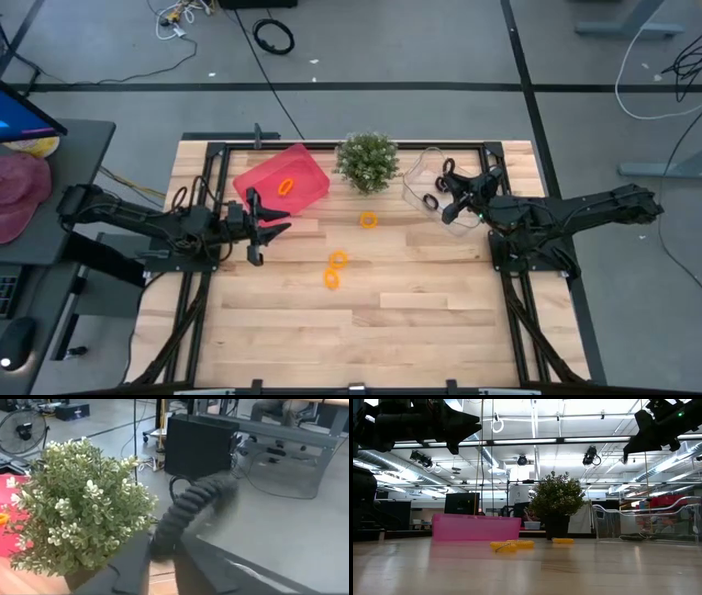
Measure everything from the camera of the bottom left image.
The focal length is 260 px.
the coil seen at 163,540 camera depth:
4 in.
